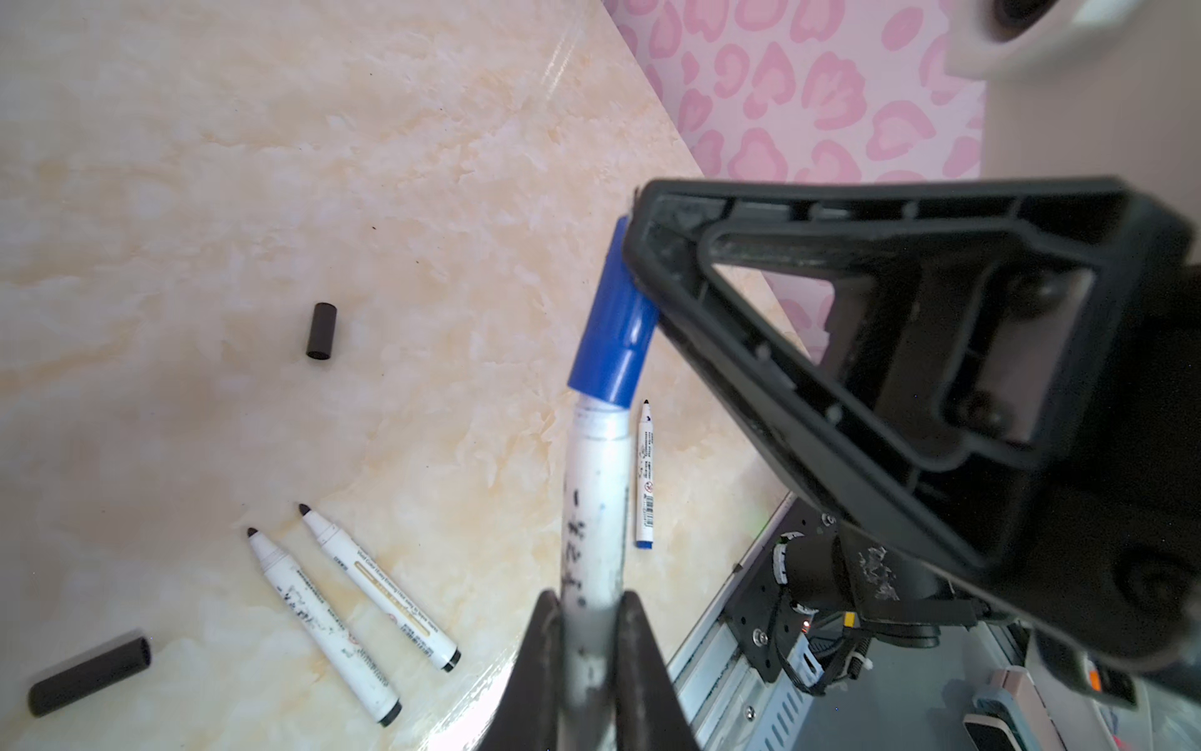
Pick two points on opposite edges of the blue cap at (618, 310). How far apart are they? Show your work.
True size ≈ 1.3 cm
Edges: (594, 303), (656, 322)
Size in pixels = √((656 − 594)² + (322 − 303)²) = 65 px
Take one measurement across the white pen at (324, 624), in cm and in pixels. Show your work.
True size ≈ 12.4 cm
Edges: (250, 527), (394, 717)
Size in pixels = √((394 − 250)² + (717 − 527)²) = 238 px
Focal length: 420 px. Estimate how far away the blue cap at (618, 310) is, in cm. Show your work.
Distance from the camera = focal length × true size ÷ size in pixels = 420 × 1.3 ÷ 65 = 8.4 cm
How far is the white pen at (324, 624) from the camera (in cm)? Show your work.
Distance from the camera = focal length × true size ÷ size in pixels = 420 × 12.4 ÷ 238 = 21.9 cm
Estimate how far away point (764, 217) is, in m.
0.078
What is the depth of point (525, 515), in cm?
31.4
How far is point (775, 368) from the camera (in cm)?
7.8
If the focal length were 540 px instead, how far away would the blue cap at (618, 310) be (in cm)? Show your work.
Distance from the camera = focal length × true size ÷ size in pixels = 540 × 1.3 ÷ 65 = 10.8 cm
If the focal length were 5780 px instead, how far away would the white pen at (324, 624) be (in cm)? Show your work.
Distance from the camera = focal length × true size ÷ size in pixels = 5780 × 12.4 ÷ 238 = 301.1 cm
